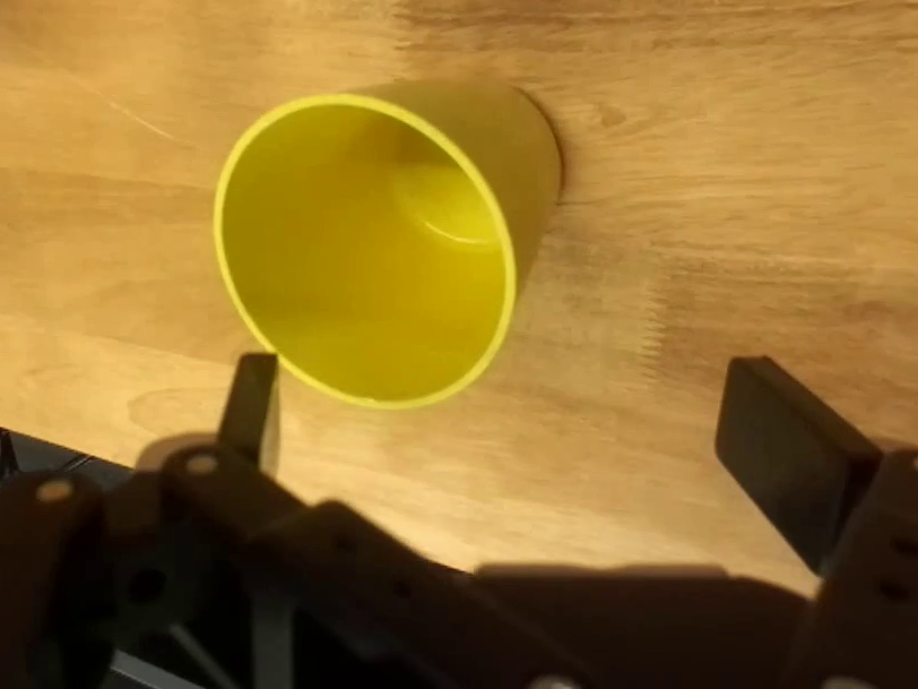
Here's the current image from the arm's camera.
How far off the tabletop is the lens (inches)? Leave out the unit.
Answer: 9.5
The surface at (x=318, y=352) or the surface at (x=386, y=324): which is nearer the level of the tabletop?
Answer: surface at (x=386, y=324)
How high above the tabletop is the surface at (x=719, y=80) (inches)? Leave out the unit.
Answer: 0.0
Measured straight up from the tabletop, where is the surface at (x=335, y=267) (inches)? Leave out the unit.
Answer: 1.5
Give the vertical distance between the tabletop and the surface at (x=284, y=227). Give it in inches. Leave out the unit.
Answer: 2.0
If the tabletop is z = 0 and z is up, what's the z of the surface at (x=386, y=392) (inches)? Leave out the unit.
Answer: 3.3
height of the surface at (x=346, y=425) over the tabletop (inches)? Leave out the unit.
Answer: 0.0
